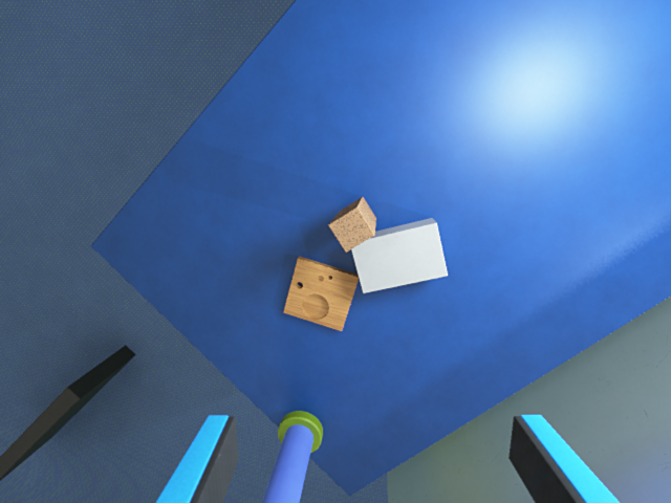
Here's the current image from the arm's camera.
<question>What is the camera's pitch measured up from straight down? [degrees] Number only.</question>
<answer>16</answer>
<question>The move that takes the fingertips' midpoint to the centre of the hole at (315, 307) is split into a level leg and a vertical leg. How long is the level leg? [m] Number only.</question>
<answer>0.200</answer>
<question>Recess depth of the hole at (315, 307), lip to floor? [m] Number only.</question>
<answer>0.008</answer>
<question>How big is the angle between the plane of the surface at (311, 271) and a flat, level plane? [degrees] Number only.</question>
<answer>1</answer>
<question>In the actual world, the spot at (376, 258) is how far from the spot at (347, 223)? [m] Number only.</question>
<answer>0.122</answer>
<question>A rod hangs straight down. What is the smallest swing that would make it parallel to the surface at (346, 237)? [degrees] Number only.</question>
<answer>90</answer>
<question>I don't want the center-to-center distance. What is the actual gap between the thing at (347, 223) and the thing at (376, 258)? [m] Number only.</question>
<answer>0.008</answer>
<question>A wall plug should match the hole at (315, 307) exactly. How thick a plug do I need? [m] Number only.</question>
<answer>0.050</answer>
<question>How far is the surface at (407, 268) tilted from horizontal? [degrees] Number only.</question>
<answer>0</answer>
